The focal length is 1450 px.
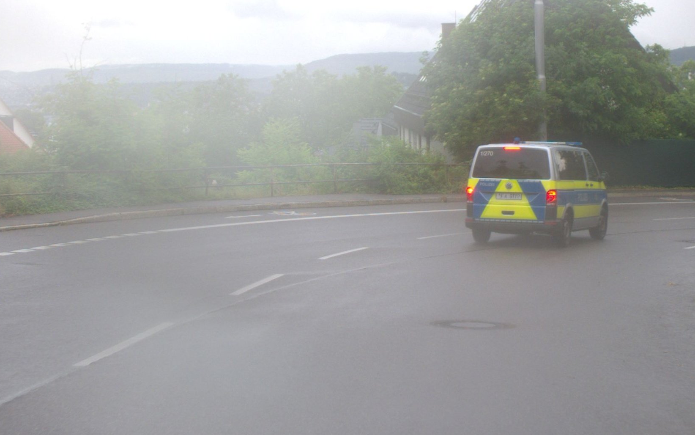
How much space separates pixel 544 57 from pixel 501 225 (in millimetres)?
21509

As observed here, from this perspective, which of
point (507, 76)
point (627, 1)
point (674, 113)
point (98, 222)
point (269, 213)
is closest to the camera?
point (98, 222)

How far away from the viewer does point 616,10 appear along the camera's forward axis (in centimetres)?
4853

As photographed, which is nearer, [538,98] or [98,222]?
[98,222]

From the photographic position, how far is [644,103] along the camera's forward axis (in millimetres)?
49423

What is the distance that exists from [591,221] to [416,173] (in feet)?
48.5

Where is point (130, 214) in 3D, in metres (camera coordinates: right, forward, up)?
(-4.73, 31.57, 0.07)

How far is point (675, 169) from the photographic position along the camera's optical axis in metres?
52.1

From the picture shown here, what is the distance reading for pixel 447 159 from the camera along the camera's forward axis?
52634 millimetres

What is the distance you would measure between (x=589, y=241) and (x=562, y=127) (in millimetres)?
16952

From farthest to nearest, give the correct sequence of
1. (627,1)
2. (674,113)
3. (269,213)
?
(674,113) > (627,1) > (269,213)

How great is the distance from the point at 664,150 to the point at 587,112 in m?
6.15

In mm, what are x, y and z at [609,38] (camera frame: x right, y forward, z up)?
(9086, 50184, 6153)

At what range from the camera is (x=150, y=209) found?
3273 centimetres

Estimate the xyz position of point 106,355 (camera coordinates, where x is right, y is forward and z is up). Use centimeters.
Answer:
(-200, 1207, -114)

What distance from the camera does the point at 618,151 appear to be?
50.2 m

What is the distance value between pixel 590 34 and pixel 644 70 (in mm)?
2412

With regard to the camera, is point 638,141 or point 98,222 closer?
point 98,222

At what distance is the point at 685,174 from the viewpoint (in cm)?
5268

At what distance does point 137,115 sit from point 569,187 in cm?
1122

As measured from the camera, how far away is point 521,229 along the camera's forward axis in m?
26.7

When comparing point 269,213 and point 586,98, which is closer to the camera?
point 269,213

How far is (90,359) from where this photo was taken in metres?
11.8
